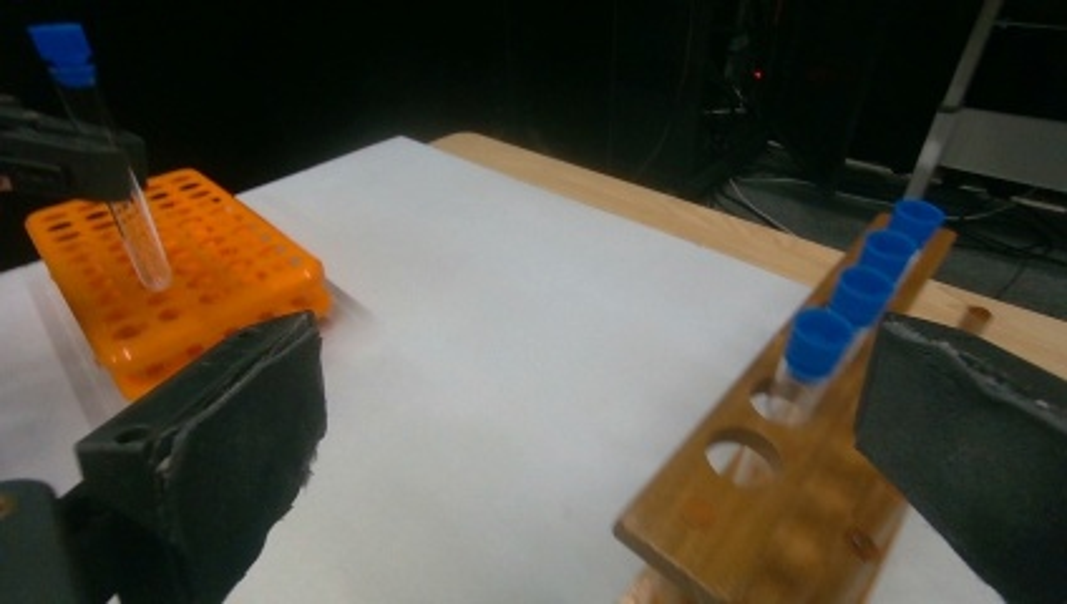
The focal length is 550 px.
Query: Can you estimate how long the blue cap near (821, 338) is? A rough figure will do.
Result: ~22 millimeters
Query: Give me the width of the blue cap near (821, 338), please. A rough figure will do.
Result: ~14 millimeters
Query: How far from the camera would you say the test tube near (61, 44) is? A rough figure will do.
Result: ~203 millimeters
